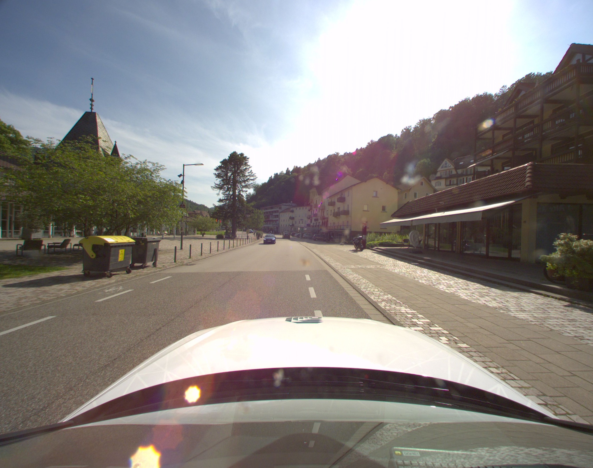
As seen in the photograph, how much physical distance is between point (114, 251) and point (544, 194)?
16.4 meters

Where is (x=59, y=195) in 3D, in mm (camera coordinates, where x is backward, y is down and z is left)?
(-9952, -1668, 10826)

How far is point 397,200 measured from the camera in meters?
50.6

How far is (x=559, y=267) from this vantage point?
557 cm

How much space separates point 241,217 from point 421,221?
34217 millimetres

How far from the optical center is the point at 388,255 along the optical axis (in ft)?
52.3

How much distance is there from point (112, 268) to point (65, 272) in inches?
80.3

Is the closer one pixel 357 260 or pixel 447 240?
pixel 357 260

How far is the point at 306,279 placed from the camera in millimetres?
7484

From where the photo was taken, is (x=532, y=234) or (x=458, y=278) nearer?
(x=458, y=278)

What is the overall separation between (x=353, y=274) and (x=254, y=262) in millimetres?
5954

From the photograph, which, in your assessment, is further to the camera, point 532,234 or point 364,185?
point 364,185

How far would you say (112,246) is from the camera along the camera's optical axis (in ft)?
25.7

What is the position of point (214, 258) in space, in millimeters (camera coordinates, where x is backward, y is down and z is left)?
(-14691, 1684, 5668)

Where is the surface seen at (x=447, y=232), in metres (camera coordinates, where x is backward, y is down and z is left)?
(-18.46, -0.03, -12.20)

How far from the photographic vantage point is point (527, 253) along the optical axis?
10.1 metres

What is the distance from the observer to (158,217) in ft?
41.8

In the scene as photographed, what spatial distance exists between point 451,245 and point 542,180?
10.1m

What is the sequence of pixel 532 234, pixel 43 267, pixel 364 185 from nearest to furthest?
1. pixel 43 267
2. pixel 532 234
3. pixel 364 185

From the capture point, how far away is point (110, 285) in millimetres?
6972

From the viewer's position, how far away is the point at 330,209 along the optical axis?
208ft

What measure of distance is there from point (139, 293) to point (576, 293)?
35.6 feet

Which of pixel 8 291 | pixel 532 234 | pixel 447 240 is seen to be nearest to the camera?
pixel 8 291
